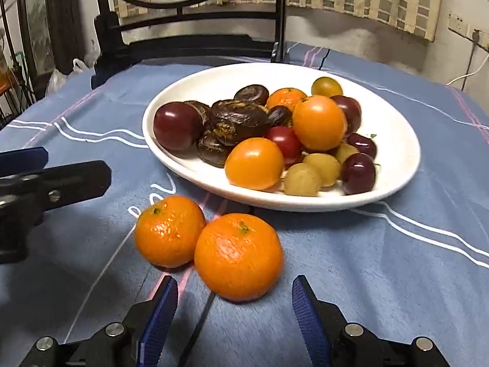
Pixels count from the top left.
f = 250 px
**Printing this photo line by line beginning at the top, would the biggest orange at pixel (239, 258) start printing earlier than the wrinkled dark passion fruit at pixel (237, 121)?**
no

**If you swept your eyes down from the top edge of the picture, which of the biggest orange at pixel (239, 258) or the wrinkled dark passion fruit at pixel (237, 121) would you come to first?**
the wrinkled dark passion fruit

